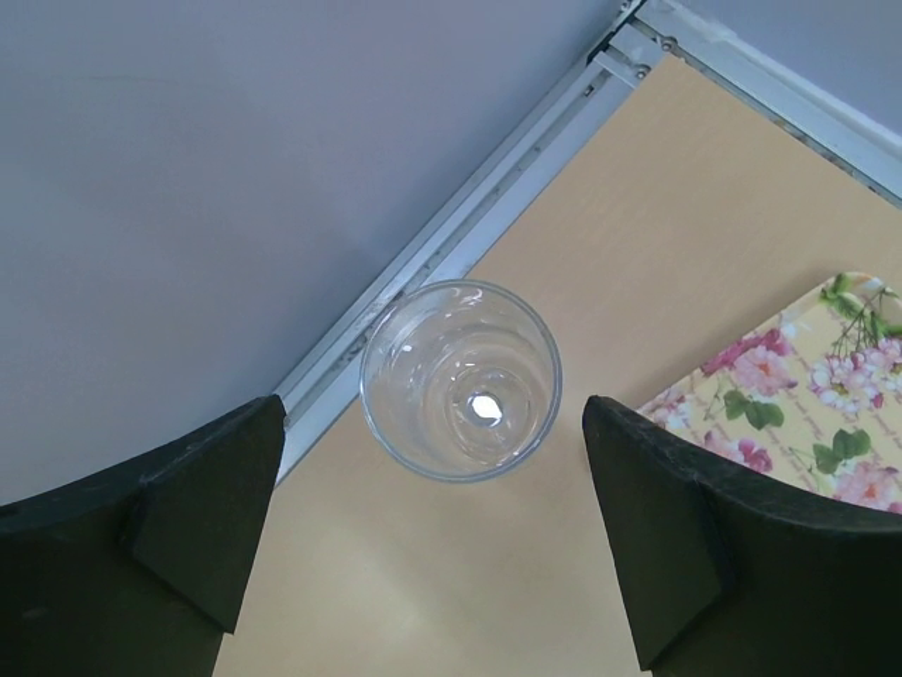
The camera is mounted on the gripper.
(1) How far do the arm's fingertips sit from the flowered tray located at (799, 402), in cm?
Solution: 29.2 cm
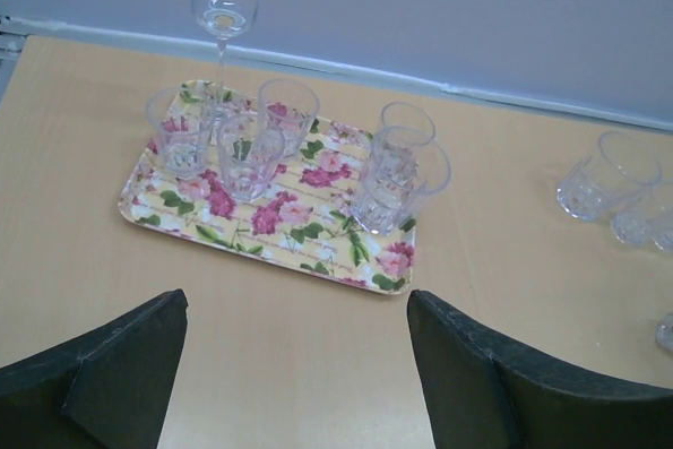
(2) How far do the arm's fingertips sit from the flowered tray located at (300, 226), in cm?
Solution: 31.4 cm
